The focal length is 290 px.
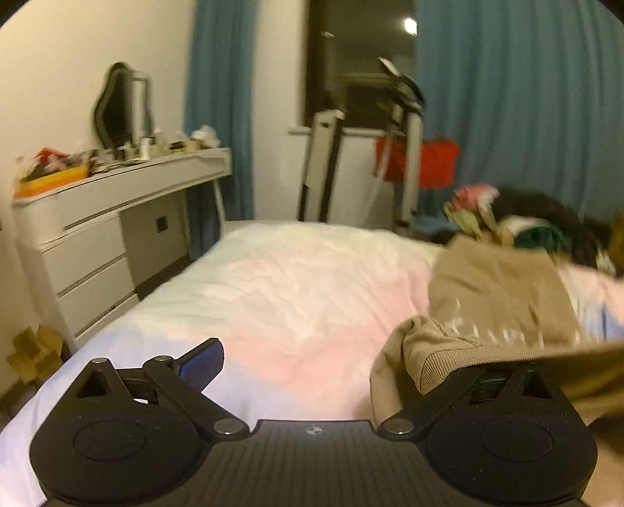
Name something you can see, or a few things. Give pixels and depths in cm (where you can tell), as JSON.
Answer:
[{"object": "folded stand", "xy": [412, 162], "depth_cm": 91.1}, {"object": "white dresser", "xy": [113, 218], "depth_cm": 87.2}, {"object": "tan sweatshirt", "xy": [491, 296]}]

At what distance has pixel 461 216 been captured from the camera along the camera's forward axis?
116.2 cm

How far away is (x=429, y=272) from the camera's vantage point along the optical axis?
1.421ft

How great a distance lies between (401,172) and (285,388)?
3.302 ft

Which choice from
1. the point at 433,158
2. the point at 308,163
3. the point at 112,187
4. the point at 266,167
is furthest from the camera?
the point at 266,167

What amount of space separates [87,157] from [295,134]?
116.3 cm

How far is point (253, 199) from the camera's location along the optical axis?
185.7 centimetres

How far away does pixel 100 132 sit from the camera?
102.0cm

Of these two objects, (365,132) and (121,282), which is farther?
(365,132)

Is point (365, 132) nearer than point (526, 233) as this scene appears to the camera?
No

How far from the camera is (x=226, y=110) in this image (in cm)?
156.8

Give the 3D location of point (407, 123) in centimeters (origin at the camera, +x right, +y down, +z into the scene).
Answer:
(31.7, -49.4, 86.4)

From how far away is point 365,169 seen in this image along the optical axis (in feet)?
5.027

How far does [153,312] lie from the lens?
342 mm

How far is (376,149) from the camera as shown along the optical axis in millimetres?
1167

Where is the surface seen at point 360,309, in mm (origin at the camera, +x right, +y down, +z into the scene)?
(59, 51, 363)

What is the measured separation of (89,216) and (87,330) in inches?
16.04

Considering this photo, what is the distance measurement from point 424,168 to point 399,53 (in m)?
0.879
